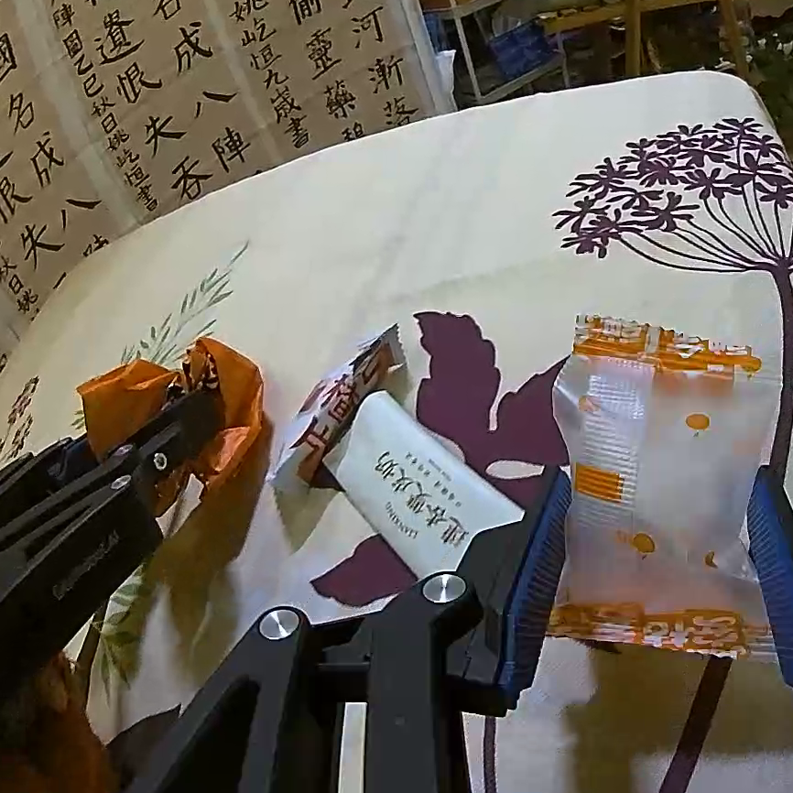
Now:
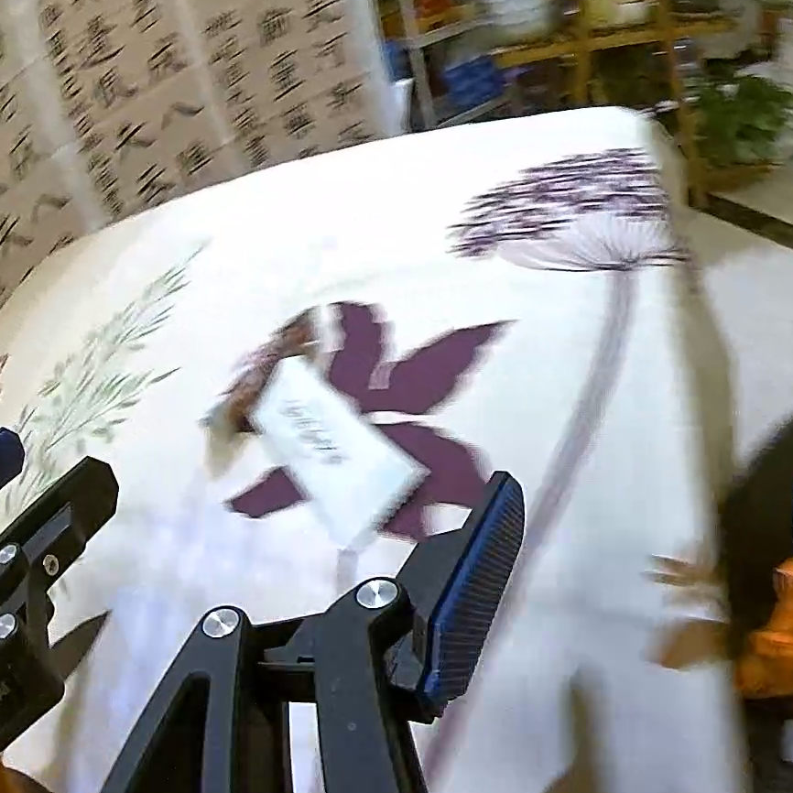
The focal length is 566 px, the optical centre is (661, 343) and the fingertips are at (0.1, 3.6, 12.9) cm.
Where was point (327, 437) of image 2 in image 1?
[431, 504]
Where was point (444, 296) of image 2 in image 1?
[554, 304]
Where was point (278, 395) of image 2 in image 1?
[361, 442]
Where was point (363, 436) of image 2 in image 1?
[473, 495]
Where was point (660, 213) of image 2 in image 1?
out of view
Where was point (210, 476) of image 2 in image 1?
[287, 547]
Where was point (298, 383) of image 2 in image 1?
[386, 427]
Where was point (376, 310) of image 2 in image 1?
[471, 325]
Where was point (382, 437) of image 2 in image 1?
[497, 494]
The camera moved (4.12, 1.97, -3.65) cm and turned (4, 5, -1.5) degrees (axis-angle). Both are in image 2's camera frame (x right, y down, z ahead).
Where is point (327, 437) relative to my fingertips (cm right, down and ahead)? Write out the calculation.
Same point in image 1: (431, 504)
Lens distortion: large, but it has little effect on this depth
Corrected for the turn = (431, 504) rotated by (-4, -5, 1.5) degrees = (360, 548)
Shift in y = 548 − 437 = 111 px
Pixels from centre = 548 − 343 = 205 px
Depth = (focal length × move down − pixels from centre × move ahead) / shift = (566 × 1.97 − 205 × (-3.65)) / 111 = (1115.02 − (-748.25)) / 111 = 1863.27 / 111 = 16.8 cm
Right of the camera ≈ -11.5 cm
Down from the camera ≈ 3.2 cm
Offset = (right, down, depth) − fingertips = (-11.5, 3.2, 16.8) − (0.1, 3.6, 12.9) = (-11.6, -0.4, 3.9) cm
Would the fingertips close on that exact spot? no
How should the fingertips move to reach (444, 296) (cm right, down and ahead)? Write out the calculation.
Same point in image 1: (554, 304)
Lens distortion: too large to triangulate
Depth by eye ≈ 23.7 cm
Right of the camera ≈ -9.6 cm
Down from the camera ≈ -2.1 cm
Offset = (right, down, depth) − fingertips = (-9.6, -2.1, 23.7) − (0.1, 3.6, 12.9) = (-9.7, -5.7, 10.8) cm
Would the fingertips close on that exact spot? no
